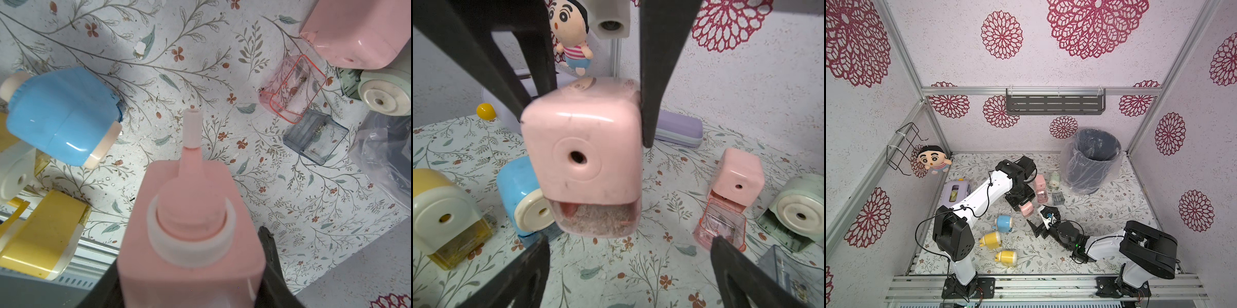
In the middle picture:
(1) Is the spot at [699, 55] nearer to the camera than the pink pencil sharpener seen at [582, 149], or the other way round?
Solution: the pink pencil sharpener seen at [582, 149]
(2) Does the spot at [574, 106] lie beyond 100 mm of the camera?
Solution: no
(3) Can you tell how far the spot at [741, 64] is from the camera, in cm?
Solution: 44.6 cm
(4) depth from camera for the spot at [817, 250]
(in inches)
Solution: 8.8 in
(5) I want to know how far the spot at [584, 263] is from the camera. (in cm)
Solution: 20.6 cm
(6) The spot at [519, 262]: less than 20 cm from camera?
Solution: yes
